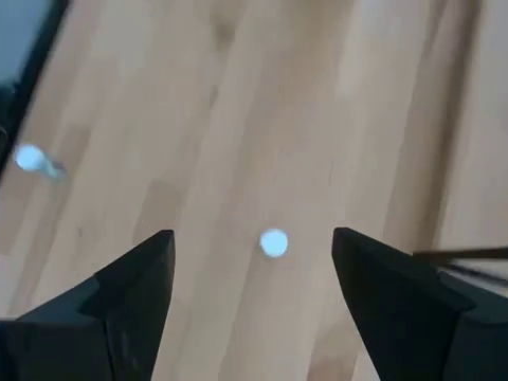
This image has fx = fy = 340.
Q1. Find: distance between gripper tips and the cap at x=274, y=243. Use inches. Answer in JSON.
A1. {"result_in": 9.2}

